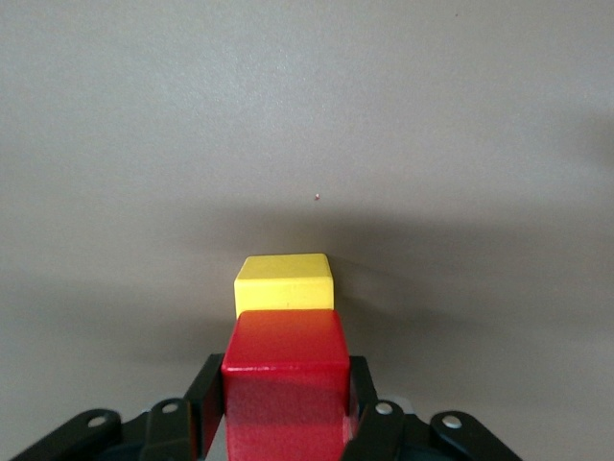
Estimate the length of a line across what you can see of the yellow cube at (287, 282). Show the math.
True size: about 4.9 cm
Endpoints: (234, 288), (332, 278)
Apparent size = sqrt((332 - 234)^2 + (288 - 278)^2) = 99 px
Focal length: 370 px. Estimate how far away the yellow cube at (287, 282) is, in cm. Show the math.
Distance from the camera = focal length * true size / apparent size = 370 * 4.9 / 99 = 18.3 cm
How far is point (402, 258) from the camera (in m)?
0.23
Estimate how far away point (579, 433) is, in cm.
26.0
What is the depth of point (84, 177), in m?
0.21
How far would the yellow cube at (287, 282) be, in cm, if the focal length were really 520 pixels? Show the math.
Distance from the camera = focal length * true size / apparent size = 520 * 4.9 / 99 = 25.7 cm
